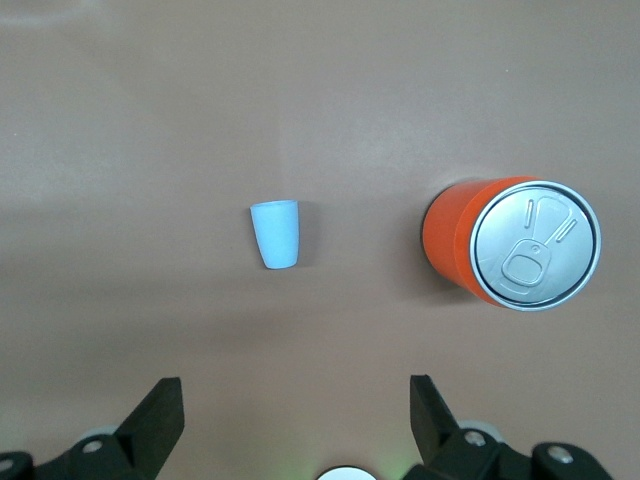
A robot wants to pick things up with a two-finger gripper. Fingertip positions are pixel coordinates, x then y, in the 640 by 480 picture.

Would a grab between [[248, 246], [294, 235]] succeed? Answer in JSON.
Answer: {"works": false, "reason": "slips"}

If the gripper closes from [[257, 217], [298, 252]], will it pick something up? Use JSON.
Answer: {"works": false, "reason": "finger_hits_object"}

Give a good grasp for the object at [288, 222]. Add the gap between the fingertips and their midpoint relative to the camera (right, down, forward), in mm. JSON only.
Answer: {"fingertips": [[251, 238], [304, 232]], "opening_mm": 90, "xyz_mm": [-75, -11, 654]}

